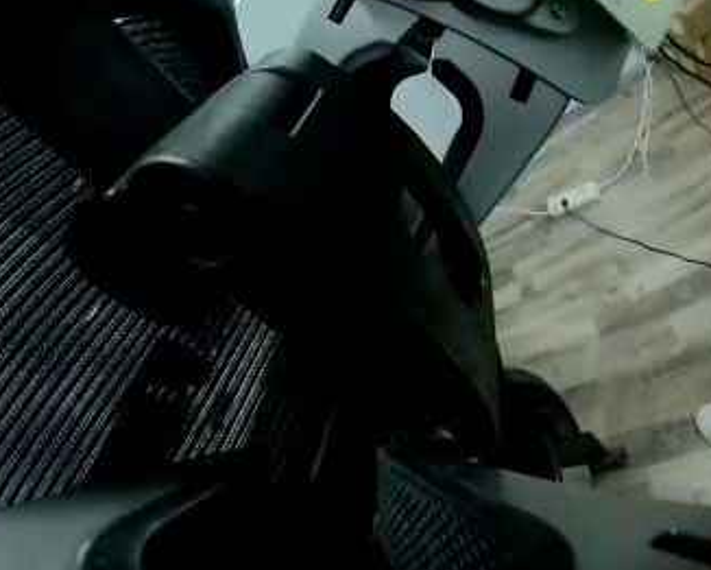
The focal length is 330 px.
The spot at (x=592, y=411) or the spot at (x=520, y=315): which one is nearer the camera? the spot at (x=592, y=411)
The spot at (x=592, y=411) from the spot at (x=620, y=333), distance? about 0.270m
The spot at (x=500, y=315): less than 2m from camera? Answer yes or no. yes
So how far away from us is the spot at (x=574, y=280) in this picture? about 1.155m
Tell me how far into the scene the spot at (x=550, y=354) sits, measured from the camera. about 1.087m
Is the camera closer to the spot at (x=598, y=112) than to the spot at (x=620, y=333)? Answer yes or no. no
How far does the spot at (x=574, y=280) sit from the spot at (x=500, y=315)? about 0.328m
